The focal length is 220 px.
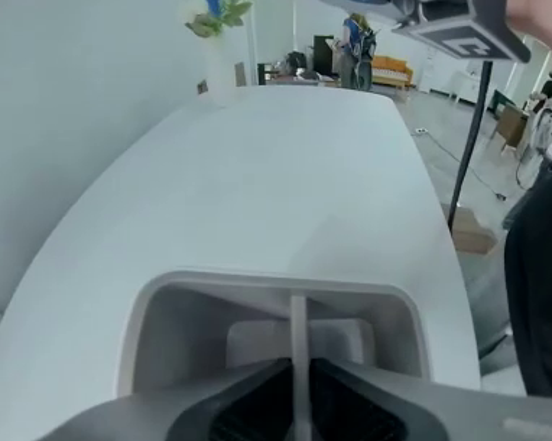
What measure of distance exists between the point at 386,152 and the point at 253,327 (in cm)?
35.7

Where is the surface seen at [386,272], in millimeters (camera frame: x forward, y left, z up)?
(196, -109, -50)

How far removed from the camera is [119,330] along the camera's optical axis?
6.86 inches

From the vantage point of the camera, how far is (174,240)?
0.245 meters

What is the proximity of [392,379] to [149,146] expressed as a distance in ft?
1.740

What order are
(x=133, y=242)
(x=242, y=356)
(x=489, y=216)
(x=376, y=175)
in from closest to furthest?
(x=242, y=356), (x=133, y=242), (x=376, y=175), (x=489, y=216)

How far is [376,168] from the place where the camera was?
12.55 inches

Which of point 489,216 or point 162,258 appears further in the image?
point 489,216

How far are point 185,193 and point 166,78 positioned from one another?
716 millimetres

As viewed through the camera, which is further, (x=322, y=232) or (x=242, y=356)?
(x=322, y=232)

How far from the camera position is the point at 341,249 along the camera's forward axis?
0.219 meters

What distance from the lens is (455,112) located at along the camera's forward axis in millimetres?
2984

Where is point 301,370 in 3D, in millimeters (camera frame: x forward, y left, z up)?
(90, -11, -72)

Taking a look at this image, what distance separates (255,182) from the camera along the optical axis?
1.006ft

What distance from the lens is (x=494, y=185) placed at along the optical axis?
1669 millimetres

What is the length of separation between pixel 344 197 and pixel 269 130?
232mm

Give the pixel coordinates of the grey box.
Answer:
(275, 321)

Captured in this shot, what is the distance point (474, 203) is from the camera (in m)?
1.526
